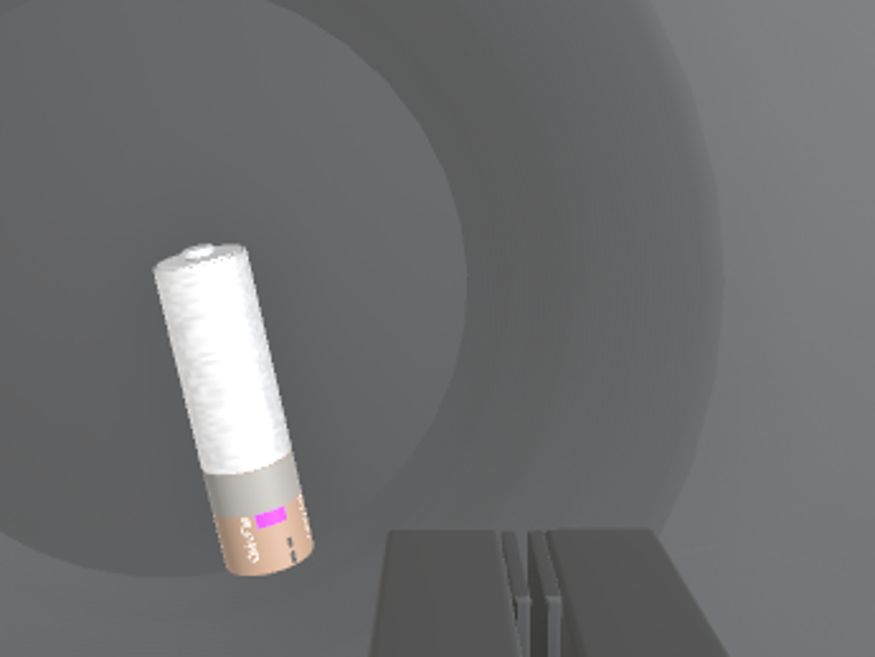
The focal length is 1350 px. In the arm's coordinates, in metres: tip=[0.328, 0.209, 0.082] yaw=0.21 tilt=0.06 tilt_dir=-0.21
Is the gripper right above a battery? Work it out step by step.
Battery: pixel (234, 407)
Going straight down, the gripper lands at: (432, 341)
Error right in the image ≈ -0.031 m
Error up in the image ≈ -0.006 m
Image right, in the arm's axes = (cos(yaw), sin(yaw)) = (cos(0.21), sin(0.21)) = (0.978, 0.208)
Image up, in the arm's axes = (-sin(yaw), cos(yaw)) = (-0.208, 0.978)
Move = error right × image right + error up × image up = -0.031 × (0.978, 0.208) + (-0.006) × (-0.208, 0.978) = (-0.029, -0.012) m
Goal = tip + move = (0.328, 0.209) + (-0.029, -0.012) = (0.299, 0.197) m
Length of the move = √((-0.029)² + (-0.012)²) = 0.031 m
Lined up (within 0.02 m)? 0.031 ≥ 0.02, so no
